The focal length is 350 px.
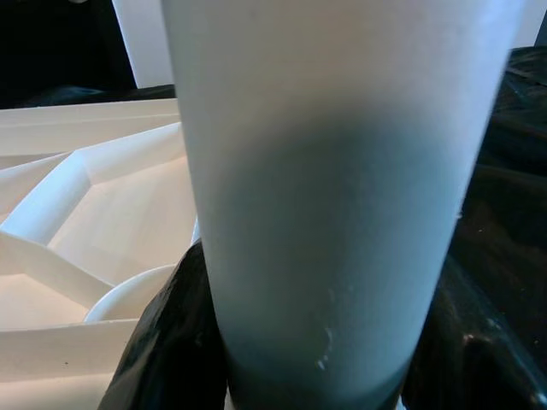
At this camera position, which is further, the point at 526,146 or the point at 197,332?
the point at 526,146

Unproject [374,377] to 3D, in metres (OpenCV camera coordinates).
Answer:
(0.017, 0.029, 0.057)

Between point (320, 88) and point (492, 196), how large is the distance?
0.240 meters

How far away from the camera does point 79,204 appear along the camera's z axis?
0.848 ft

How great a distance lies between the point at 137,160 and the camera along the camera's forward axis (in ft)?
0.942

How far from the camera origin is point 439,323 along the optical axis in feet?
0.190

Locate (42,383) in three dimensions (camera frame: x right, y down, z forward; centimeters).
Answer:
(-9.6, 7.5, 14.1)

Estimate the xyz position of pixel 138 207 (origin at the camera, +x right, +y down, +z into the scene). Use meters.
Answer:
(-0.101, 0.006, 0.254)

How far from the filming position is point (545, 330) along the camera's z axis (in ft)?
0.501

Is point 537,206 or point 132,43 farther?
point 132,43

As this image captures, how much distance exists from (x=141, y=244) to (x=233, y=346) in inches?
6.88

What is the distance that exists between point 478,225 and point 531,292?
5.2 cm

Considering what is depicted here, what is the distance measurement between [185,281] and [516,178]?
266 mm

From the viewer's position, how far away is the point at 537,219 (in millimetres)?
211

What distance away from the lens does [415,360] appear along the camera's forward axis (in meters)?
0.062

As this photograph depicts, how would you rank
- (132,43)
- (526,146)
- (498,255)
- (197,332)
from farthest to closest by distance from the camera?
1. (132,43)
2. (526,146)
3. (498,255)
4. (197,332)

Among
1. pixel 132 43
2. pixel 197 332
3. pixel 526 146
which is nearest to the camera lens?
pixel 197 332

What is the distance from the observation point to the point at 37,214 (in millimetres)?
239

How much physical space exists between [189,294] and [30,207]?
23.3 centimetres

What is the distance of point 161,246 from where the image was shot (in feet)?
0.702

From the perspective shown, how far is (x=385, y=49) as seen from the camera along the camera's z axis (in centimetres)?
4.0

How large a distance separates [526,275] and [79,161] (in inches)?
12.14
